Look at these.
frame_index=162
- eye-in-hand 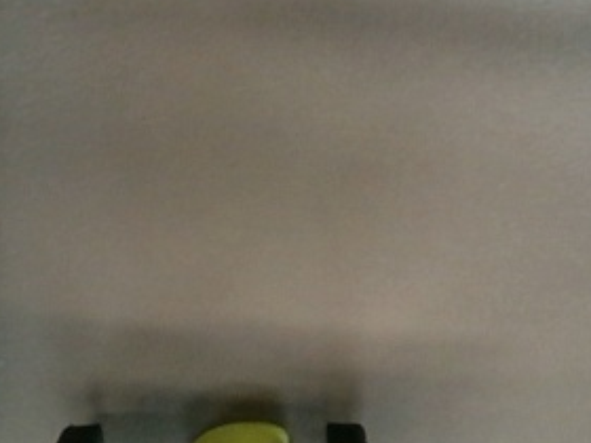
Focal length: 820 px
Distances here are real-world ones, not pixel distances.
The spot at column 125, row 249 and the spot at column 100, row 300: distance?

0.5 inches.

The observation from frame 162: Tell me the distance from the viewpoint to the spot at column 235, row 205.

5.5 inches.

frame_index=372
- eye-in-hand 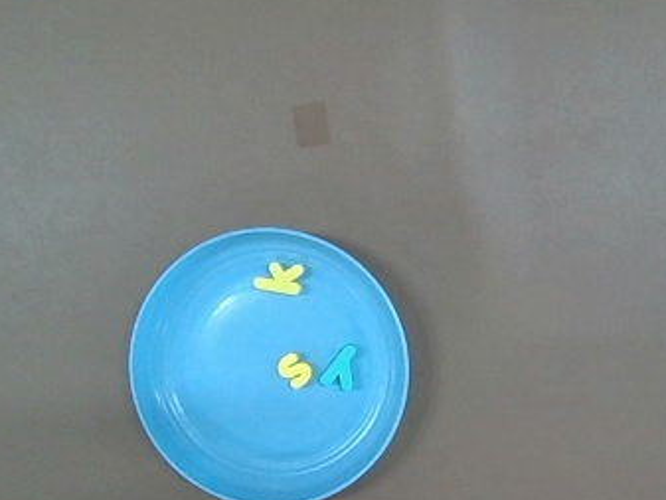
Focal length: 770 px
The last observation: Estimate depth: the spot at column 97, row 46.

23.1 inches.

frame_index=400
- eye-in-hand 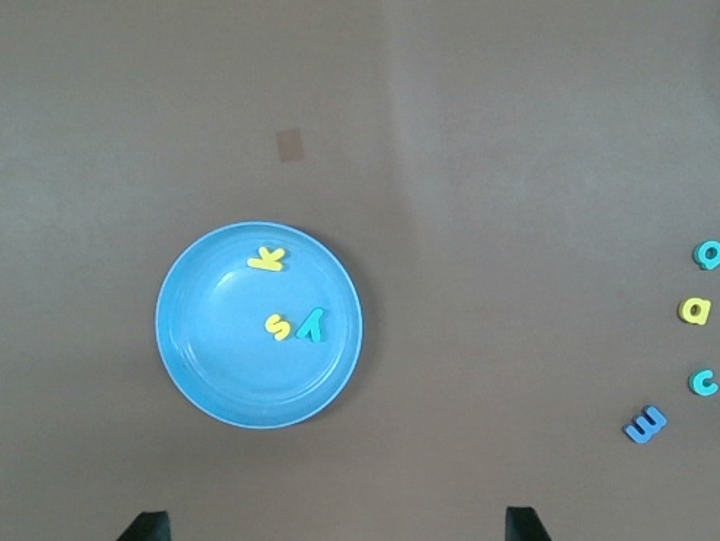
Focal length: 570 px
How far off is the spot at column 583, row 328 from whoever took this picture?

21.3 inches.

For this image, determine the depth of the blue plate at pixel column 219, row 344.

22.1 inches.

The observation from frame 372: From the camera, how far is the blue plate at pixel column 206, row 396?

22.3 inches.

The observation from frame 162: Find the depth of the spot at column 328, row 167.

5.4 inches.

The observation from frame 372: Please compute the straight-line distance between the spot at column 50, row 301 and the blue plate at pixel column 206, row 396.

5.3 inches.

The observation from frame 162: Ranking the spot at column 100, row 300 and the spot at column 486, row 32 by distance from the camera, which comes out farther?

The spot at column 100, row 300.

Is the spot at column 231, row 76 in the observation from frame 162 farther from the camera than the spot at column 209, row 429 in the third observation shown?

No.

